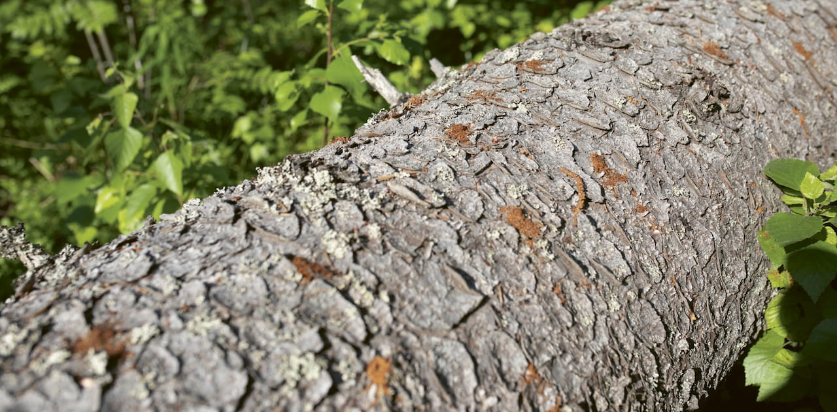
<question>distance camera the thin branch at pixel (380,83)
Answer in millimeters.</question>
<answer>548mm</answer>
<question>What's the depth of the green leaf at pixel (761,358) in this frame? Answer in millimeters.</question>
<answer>433mm</answer>
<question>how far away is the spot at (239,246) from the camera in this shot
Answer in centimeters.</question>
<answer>30.1cm</answer>
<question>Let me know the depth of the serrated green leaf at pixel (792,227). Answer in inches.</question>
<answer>16.3in</answer>
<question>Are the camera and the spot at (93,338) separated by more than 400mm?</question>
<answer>Nope</answer>
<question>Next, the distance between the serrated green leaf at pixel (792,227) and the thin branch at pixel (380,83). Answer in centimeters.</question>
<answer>36.1cm</answer>
